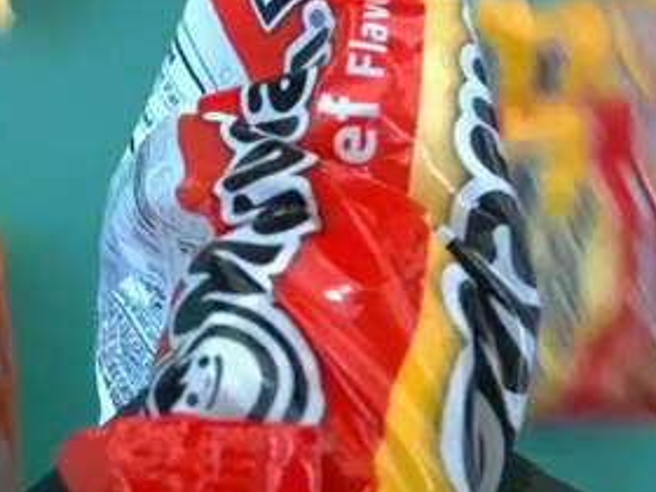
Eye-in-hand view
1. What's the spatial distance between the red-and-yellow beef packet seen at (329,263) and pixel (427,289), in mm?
9mm.
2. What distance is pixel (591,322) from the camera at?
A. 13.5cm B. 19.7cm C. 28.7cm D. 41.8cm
C.
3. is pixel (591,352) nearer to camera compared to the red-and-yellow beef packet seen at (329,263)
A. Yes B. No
B.
